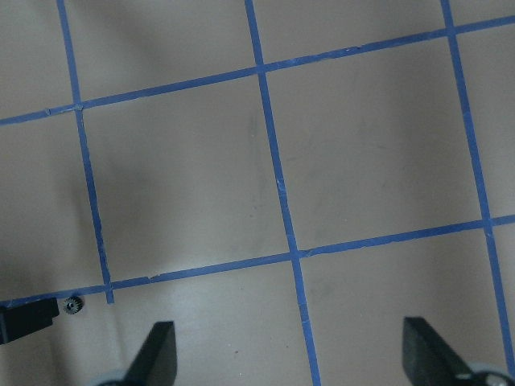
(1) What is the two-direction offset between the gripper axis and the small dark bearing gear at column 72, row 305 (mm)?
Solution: left 256 millimeters, then down 124 millimeters
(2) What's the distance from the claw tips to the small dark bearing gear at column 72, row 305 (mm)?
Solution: roughly 423 millimeters
